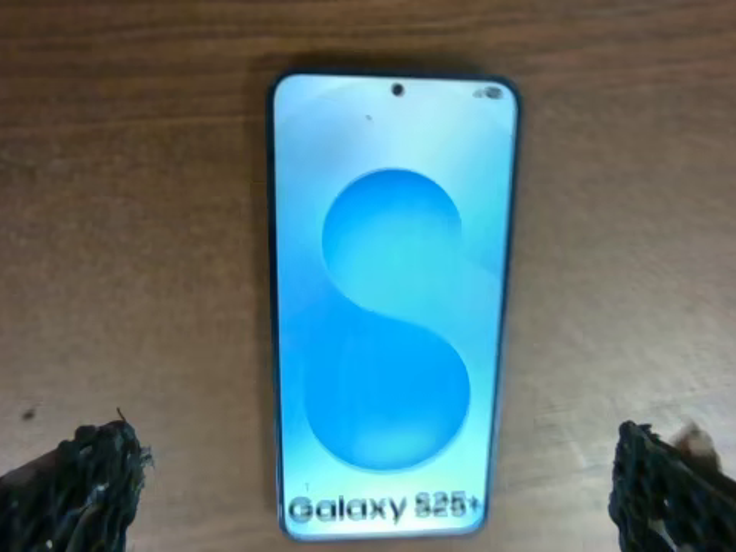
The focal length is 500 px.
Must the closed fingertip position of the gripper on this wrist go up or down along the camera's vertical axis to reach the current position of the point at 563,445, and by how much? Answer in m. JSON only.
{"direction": "down", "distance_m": 0.031}

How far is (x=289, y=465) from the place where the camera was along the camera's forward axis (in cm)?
17.2

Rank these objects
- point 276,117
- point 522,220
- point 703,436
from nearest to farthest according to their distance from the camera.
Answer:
point 276,117 → point 522,220 → point 703,436

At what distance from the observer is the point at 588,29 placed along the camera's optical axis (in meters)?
0.156

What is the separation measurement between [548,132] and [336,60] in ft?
0.237

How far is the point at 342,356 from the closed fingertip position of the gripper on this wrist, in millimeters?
71

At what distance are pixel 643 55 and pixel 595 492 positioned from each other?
0.532ft

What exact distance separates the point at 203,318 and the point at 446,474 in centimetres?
10.1

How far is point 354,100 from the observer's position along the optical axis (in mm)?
148

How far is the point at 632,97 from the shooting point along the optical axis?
16.1 cm

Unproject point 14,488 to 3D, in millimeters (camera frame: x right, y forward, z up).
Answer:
(-49, 70, -29)

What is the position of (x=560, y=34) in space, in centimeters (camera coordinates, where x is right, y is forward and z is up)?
(6.1, 15.6, 7.7)

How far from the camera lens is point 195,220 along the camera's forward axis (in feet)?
0.529

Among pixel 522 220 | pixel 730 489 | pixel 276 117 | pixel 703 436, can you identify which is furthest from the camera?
pixel 703 436

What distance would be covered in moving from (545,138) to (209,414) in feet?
0.486

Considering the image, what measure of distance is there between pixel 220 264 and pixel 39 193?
5.8 cm

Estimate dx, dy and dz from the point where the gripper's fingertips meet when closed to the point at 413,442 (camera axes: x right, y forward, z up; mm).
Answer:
(13, 78, -24)

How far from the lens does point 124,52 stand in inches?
5.89

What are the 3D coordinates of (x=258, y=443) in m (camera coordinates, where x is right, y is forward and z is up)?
(-0.039, 0.179, -0.060)

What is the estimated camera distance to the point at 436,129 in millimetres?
151

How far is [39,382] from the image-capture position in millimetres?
169

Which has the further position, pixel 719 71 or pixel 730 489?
pixel 719 71

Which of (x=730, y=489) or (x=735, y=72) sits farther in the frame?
(x=735, y=72)

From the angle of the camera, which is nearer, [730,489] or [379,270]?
[730,489]

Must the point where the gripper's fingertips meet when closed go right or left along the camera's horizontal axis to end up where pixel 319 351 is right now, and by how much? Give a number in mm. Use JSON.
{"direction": "left", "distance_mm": 19}

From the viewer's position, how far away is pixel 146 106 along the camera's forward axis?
6.03 inches

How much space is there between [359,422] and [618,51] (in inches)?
5.90
